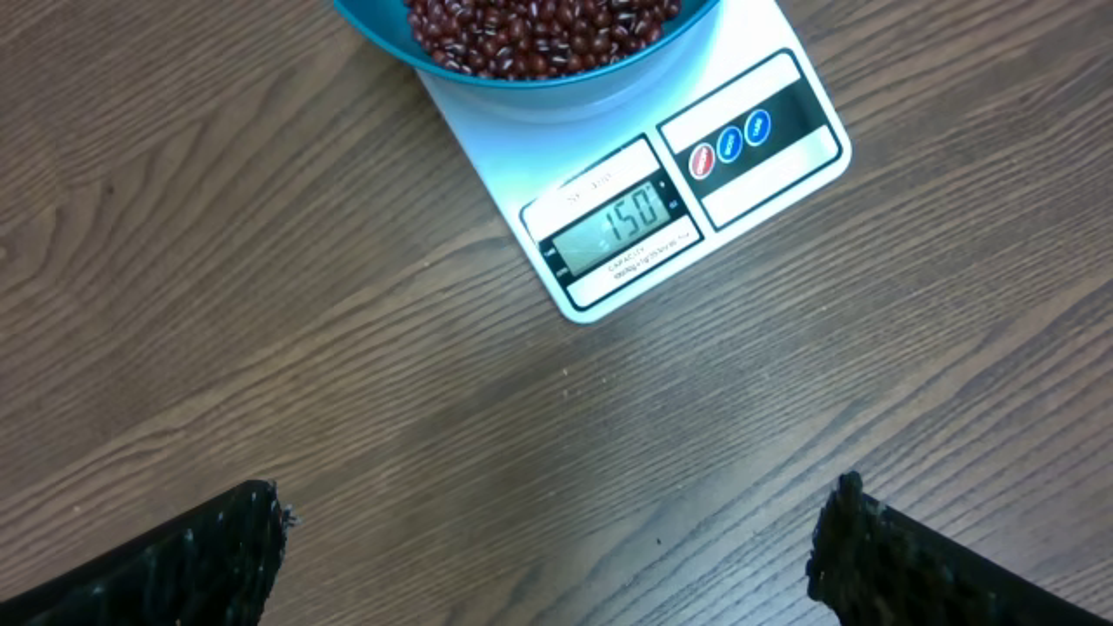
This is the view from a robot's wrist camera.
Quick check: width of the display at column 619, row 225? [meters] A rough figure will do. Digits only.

0.02

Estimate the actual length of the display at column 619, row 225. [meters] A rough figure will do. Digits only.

0.05

